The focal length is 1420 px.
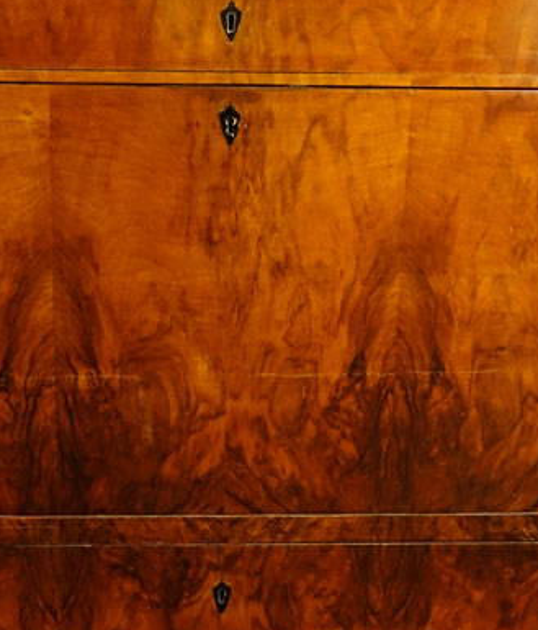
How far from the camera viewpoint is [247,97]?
1.70 m

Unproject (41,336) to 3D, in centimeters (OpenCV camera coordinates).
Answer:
(-28, 3, 176)

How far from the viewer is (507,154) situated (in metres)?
1.74

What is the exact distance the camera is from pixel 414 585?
188cm

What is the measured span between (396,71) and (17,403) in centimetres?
62

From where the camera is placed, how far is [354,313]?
1782mm

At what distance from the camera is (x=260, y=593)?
1.87 m

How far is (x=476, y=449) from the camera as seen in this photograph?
1.83 meters

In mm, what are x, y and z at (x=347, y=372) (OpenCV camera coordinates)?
(99, 73, 1798)

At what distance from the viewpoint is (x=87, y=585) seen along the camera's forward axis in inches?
72.7

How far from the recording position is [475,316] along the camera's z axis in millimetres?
1792

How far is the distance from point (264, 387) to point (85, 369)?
23cm

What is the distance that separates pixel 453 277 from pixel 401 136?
0.19 metres

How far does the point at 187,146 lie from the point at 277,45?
0.16 m

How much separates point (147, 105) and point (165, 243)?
0.17 metres

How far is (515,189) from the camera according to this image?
69.1 inches

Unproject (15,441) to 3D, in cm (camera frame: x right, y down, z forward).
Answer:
(-32, 16, 179)

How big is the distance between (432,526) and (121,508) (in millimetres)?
407
